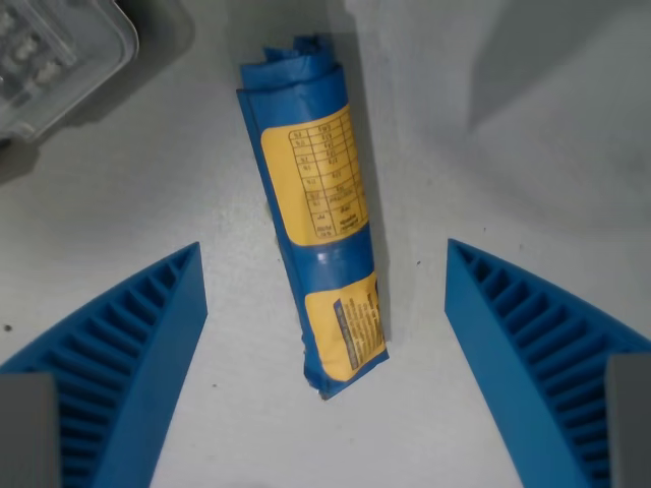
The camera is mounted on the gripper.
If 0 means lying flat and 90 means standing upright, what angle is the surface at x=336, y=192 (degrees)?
17
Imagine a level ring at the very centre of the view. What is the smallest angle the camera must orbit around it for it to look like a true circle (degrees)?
26
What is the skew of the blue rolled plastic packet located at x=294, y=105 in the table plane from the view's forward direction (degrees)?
8
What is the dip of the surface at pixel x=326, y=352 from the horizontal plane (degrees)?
16
